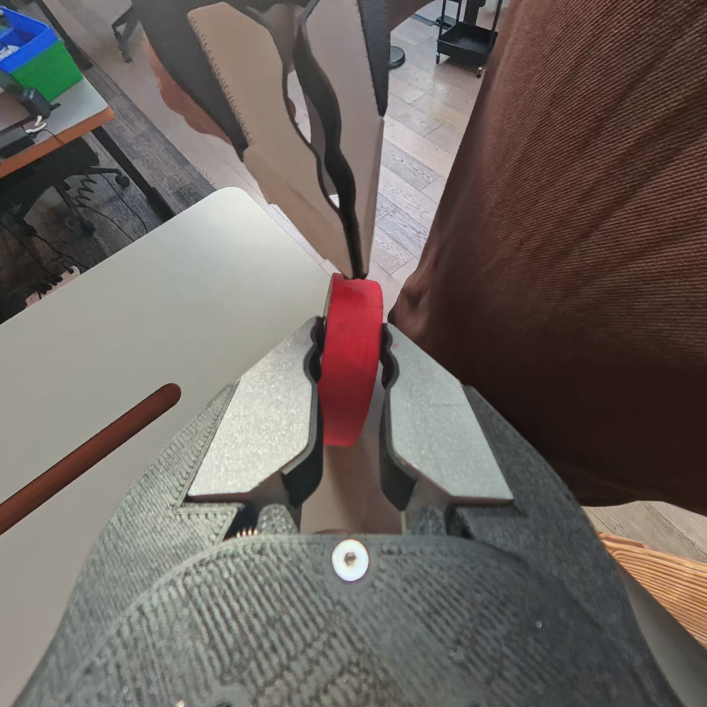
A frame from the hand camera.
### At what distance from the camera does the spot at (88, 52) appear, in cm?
256.1

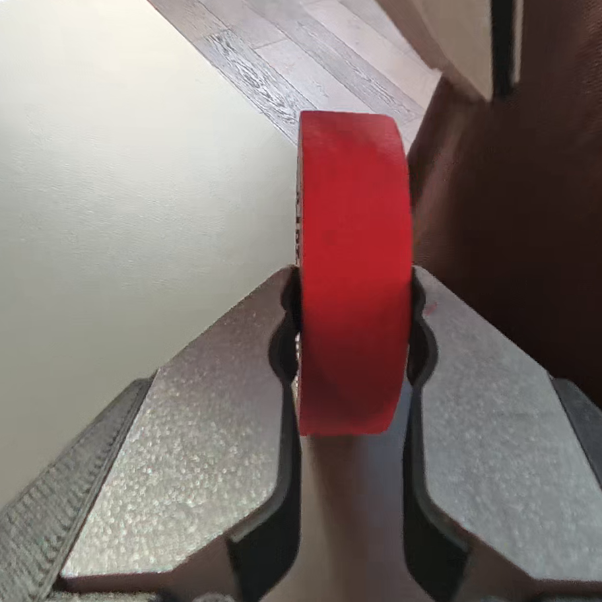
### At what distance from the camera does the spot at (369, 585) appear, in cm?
16.1

